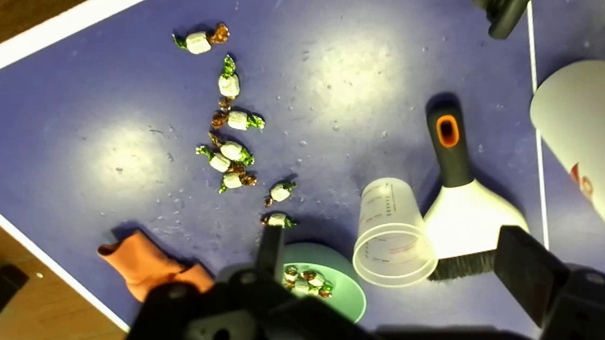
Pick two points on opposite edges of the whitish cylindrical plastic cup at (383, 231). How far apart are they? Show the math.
True span ≈ 13.1 cm
Opposite edges: (368, 185), (403, 286)
Span in pixels = √((403 − 368)² + (286 − 185)²) = 107 px
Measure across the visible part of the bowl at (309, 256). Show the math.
True span ≈ 13.9 cm
Opposite edges: (294, 243), (365, 308)
Span in pixels = √((365 − 294)² + (308 − 243)²) = 96 px
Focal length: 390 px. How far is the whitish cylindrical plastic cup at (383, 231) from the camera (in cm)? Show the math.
Depth = focal length × true span / span in pixels = 390 × 13.1 / 107 = 47.7 cm
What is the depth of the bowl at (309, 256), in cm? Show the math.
Depth = focal length × true span / span in pixels = 390 × 13.9 / 96 = 56.5 cm
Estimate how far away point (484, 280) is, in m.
0.611
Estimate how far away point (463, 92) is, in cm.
42.6
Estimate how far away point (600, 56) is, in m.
0.397
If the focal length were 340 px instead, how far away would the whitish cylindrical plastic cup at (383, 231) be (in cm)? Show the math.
Depth = focal length × true span / span in pixels = 340 × 13.1 / 107 = 41.6 cm
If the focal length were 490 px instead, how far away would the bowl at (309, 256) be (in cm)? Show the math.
Depth = focal length × true span / span in pixels = 490 × 13.9 / 96 = 70.9 cm
